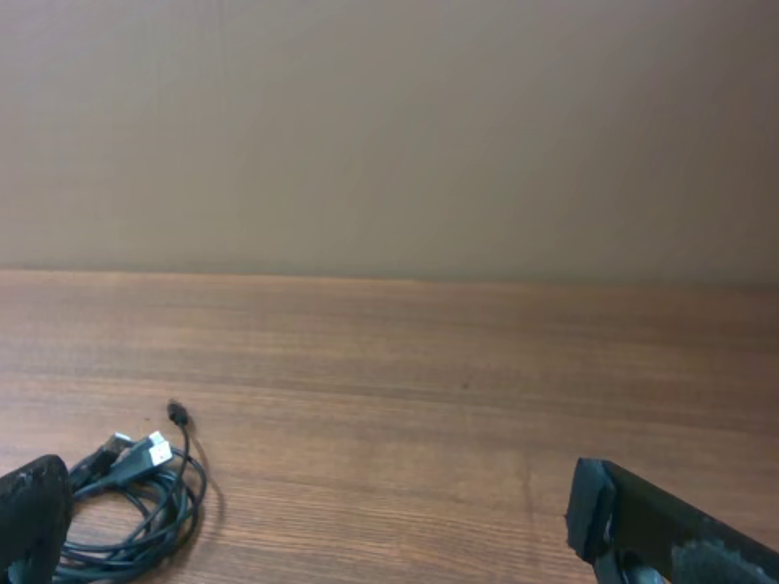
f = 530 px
The black plug at 177,412 lies roughly 32.9 cm from the fingertips.
